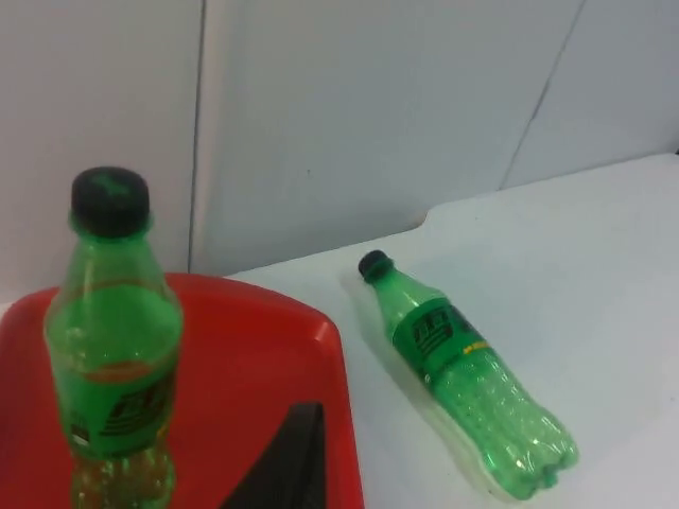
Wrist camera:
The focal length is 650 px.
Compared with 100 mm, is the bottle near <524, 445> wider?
nope
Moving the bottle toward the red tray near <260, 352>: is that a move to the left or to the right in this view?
left
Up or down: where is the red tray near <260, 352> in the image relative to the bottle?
up
